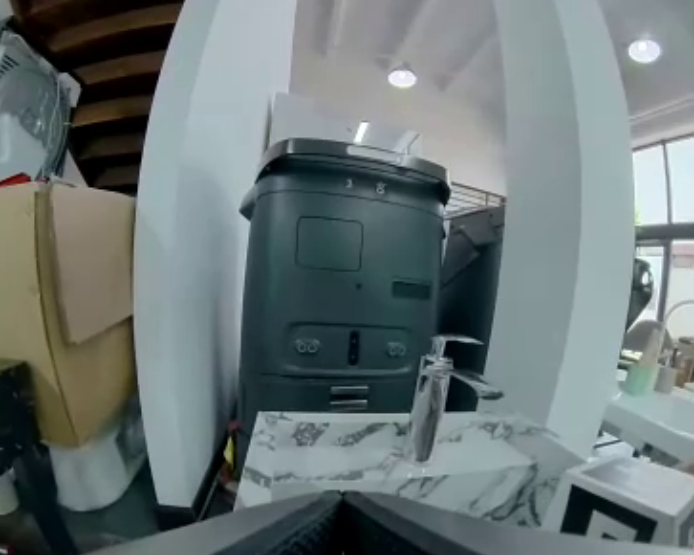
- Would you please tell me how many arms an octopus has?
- An octopus has eight arms.
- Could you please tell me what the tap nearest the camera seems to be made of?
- Shiny chrome-like metal
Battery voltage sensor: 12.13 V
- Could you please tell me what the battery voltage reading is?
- 12.13 V
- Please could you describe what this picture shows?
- A wide-angle indoor view shows a shiny faucet on a marble-patterned basin in front of a large dark grey bin-like container, with white pillars on both sides and a brown box on the left.
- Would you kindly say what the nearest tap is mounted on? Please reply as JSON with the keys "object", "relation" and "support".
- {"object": "tap", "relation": "on", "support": "white sink counter with grey marble veining"}
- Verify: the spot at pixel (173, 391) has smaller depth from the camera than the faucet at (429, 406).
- No
